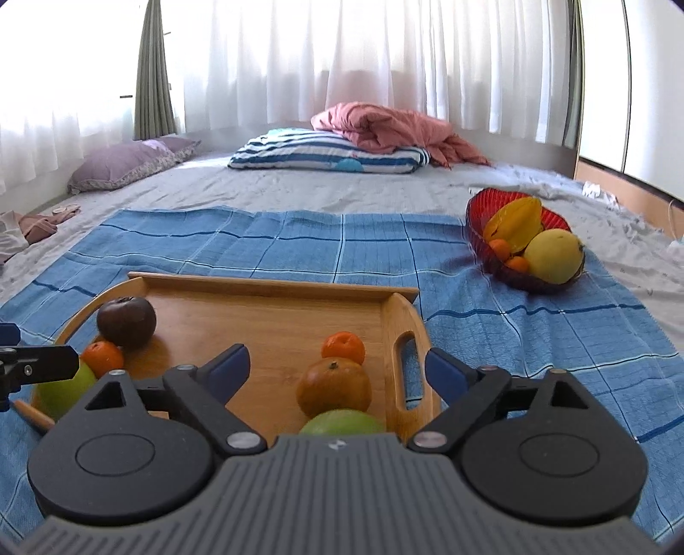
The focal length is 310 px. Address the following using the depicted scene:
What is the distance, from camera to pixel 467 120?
1.377 meters

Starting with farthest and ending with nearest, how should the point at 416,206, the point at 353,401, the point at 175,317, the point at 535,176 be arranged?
the point at 535,176
the point at 416,206
the point at 175,317
the point at 353,401

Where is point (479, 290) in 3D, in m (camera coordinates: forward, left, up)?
(0.376, -0.178, -0.024)

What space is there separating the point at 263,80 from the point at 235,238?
1285 mm

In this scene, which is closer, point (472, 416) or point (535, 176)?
point (472, 416)

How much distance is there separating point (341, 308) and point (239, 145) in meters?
1.490

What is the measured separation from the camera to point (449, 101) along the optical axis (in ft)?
4.420

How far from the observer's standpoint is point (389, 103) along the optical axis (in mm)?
1392

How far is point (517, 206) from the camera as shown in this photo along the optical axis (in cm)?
42.8

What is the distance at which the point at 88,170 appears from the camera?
1002 mm

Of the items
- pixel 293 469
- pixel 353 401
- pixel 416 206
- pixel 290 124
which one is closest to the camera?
pixel 293 469

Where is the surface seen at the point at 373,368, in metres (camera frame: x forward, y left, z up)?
(0.270, -0.031, -0.084)

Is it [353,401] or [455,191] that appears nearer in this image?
[353,401]

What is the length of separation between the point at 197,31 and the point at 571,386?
1921mm

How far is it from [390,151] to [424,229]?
0.566 meters

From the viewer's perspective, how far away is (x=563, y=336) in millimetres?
300

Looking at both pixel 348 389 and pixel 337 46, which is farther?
pixel 337 46

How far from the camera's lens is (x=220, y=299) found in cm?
35.4

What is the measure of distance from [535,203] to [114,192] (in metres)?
1.283

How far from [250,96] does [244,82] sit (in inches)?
3.55

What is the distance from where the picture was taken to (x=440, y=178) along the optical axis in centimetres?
98.3

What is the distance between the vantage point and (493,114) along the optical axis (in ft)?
4.392

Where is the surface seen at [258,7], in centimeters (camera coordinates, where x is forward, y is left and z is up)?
(116.6, 40.6, 134.6)
